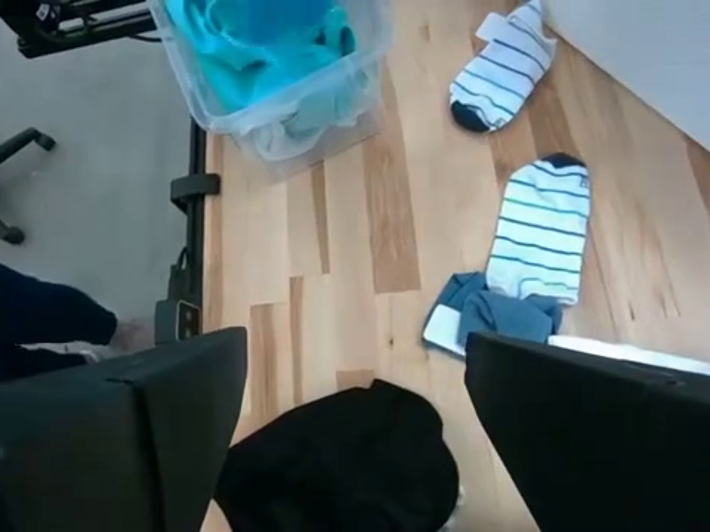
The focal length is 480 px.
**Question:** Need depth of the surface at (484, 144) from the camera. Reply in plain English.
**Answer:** The surface at (484, 144) lies at roughly 20.6 inches from the camera.

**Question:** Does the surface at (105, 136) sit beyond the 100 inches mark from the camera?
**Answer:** No.

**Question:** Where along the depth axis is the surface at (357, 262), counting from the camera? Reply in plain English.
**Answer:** Along the camera's viewing axis, the surface at (357, 262) is 19.7 inches out.

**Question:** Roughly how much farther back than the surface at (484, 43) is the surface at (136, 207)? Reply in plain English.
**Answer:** Along the depth axis, the surface at (136, 207) lies beyond the surface at (484, 43) by 39.6 inches.

